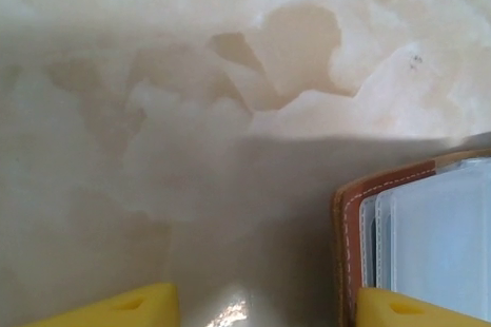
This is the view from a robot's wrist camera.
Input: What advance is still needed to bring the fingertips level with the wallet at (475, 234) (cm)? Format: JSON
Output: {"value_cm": 4}
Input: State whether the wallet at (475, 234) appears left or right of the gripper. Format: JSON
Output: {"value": "right"}
